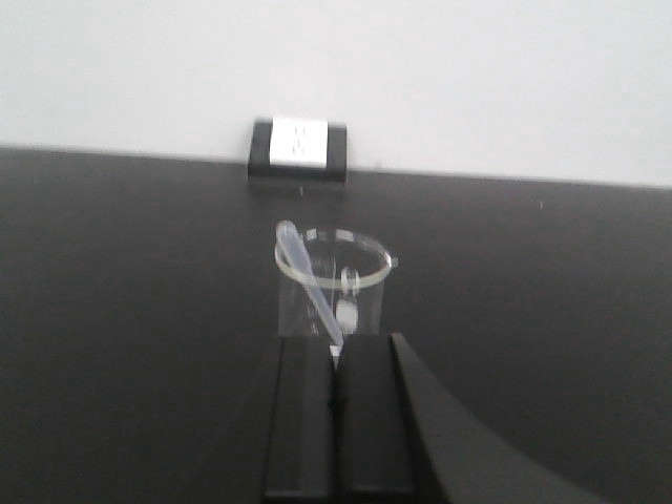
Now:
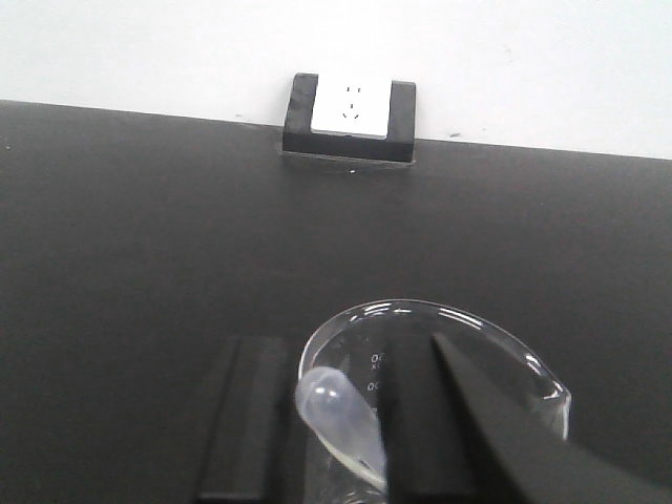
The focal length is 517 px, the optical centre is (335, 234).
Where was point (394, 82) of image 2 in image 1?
[330, 126]
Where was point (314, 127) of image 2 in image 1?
[271, 160]
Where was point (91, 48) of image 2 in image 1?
[93, 104]
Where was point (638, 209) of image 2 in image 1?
[502, 209]
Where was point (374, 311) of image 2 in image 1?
[312, 239]
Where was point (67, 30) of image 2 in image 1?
[74, 91]
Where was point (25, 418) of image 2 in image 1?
[112, 325]
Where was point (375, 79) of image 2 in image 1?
[315, 122]
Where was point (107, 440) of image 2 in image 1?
[164, 331]
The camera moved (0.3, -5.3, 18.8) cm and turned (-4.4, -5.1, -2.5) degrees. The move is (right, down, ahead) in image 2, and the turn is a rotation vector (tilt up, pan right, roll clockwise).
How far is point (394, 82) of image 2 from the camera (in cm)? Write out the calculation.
In image 1: (330, 126)
Lens distortion: small
Corrected for the turn = (330, 126) rotated by (4.4, 5.1, 2.5) degrees = (382, 84)
Shift in x = 382 − 394 = -12 px
Pixels from centre = 382 − 335 = 47 px
Depth = (focal length × move right − pixels from centre × move ahead) ÷ shift = (517 × 0.3 − 47 × 18.8) ÷ (-12) = (155.1 − 883.6) ÷ (-12) = -728.5 ÷ (-12) = 60.7 cm
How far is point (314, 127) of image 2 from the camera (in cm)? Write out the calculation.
In image 1: (271, 160)
Lens distortion: small
Corrected for the turn = (271, 160) rotated by (4.4, 5.1, 2.5) degrees = (321, 118)
Shift in y = 118 − 127 = -9 px, too small to triangulate
Depth by eye ≈ 57.4 cm
